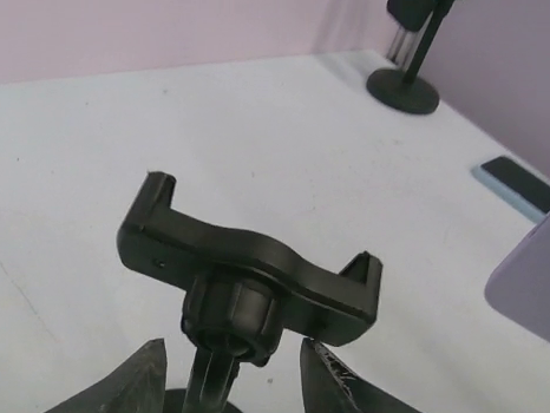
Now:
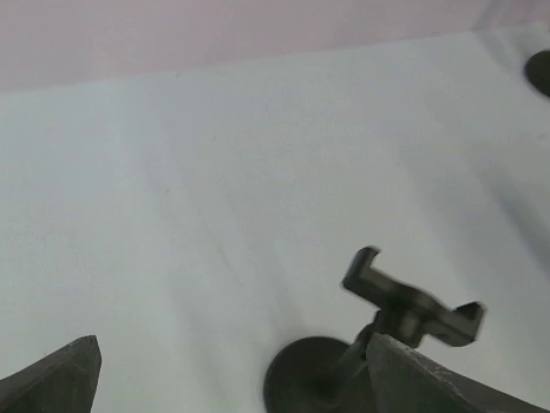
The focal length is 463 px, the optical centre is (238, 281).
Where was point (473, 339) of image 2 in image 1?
[372, 320]
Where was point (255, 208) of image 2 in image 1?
[74, 234]
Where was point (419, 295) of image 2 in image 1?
[261, 243]
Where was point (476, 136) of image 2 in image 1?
[332, 143]
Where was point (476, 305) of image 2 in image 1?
[366, 256]
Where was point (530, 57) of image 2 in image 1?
[369, 75]
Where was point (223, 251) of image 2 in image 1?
[26, 293]
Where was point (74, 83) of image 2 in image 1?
out of view
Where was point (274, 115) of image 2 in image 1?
[98, 130]
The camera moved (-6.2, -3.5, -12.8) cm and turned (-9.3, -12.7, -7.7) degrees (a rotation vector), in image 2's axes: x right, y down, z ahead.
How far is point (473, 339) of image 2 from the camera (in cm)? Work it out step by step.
Same point in image 1: (372, 320)
Lens distortion: small
With the camera's turn undone = (372, 320) rotated by (9.3, 12.7, 7.7) degrees = (490, 271)
Parallax in y = 271 - 339 = -68 px
Pixels from centre = 271 - 281 = -10 px
Depth = (focal length * move down - pixels from centre * move ahead) / parallax = (463 * (-3.5) - (-10) * (-12.8)) / (-68) = (-1620.5 - 128) / (-68) = -1748.5 / (-68) = 25.7 cm
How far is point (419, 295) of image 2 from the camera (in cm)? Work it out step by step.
Same point in image 1: (261, 243)
Lens distortion: small
With the camera's turn undone = (261, 243) rotated by (9.3, 12.7, 7.7) degrees = (379, 173)
Parallax in y = 173 - 295 = -122 px
Pixels from centre = 173 - 281 = -108 px
Depth = (focal length * move down - pixels from centre * move ahead) / parallax = (463 * (-3.5) - (-108) * (-12.8)) / (-122) = (-1620.5 - 1382.4) / (-122) = -3002.9 / (-122) = 24.6 cm
